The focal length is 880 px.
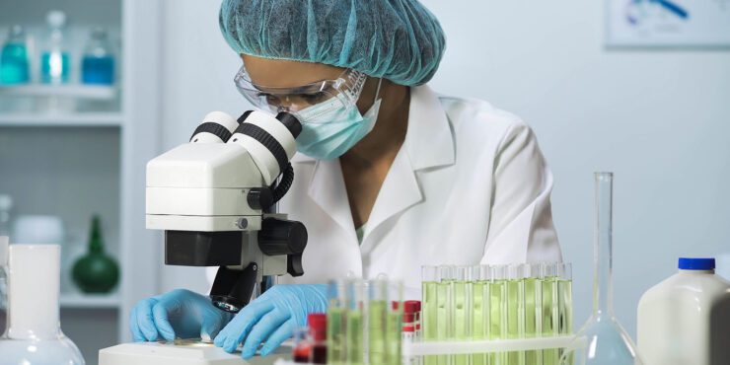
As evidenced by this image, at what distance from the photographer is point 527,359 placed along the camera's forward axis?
3.47 ft

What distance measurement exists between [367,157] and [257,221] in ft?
2.09

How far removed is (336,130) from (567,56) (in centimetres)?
126

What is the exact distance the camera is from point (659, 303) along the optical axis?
113 cm

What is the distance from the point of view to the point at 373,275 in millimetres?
1801

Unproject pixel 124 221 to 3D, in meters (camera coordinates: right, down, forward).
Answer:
(-0.74, 0.12, 2.73)

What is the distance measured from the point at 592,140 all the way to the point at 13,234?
1892mm

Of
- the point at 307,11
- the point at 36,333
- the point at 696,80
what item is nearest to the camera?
the point at 36,333

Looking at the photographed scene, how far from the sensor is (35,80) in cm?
291

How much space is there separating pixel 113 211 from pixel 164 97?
48 cm

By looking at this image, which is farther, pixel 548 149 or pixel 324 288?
pixel 548 149

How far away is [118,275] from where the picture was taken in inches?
114

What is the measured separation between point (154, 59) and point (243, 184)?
162 centimetres

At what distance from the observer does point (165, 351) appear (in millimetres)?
1207

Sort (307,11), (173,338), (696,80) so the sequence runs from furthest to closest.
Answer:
(696,80) → (307,11) → (173,338)

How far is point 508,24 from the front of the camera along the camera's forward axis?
2.71 m

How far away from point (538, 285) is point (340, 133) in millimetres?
718

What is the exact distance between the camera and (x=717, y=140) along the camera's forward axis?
267cm

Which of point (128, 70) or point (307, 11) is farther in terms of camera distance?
point (128, 70)

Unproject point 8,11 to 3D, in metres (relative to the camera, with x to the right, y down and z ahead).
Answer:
(-1.24, -0.60, 3.06)

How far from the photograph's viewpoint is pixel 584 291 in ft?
8.73

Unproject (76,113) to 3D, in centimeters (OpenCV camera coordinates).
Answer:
(-94, -22, 286)

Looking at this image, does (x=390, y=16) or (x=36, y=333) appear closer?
(x=36, y=333)
